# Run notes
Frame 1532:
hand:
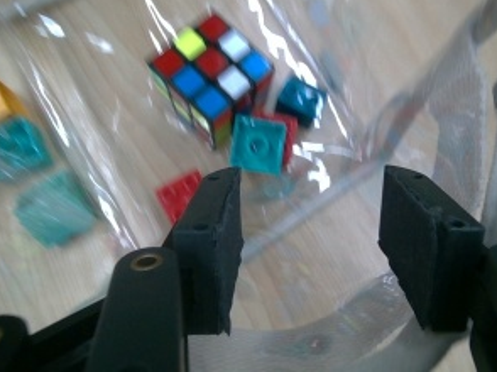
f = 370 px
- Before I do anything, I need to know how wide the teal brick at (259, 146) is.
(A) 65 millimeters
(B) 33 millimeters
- B
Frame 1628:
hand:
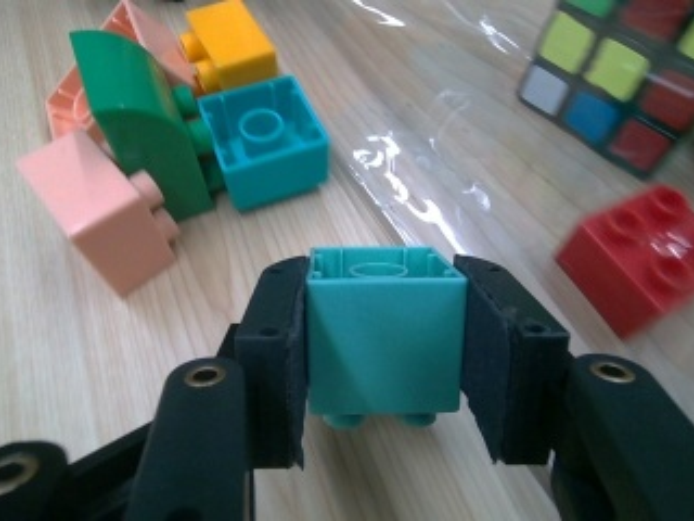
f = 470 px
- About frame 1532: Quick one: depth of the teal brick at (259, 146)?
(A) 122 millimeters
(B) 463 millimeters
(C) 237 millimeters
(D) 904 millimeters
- C
